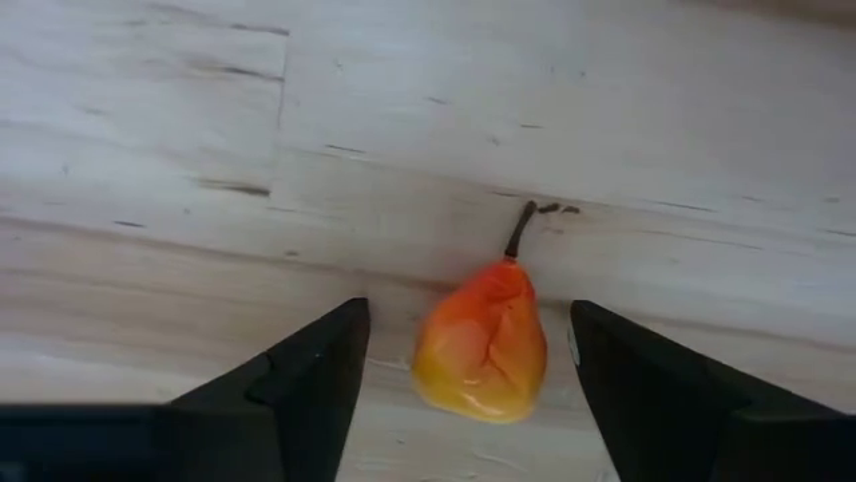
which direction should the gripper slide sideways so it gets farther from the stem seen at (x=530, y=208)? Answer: left
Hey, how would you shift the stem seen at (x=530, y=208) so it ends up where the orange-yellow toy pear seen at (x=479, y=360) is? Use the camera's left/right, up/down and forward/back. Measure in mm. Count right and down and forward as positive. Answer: (-14, +33, -16)
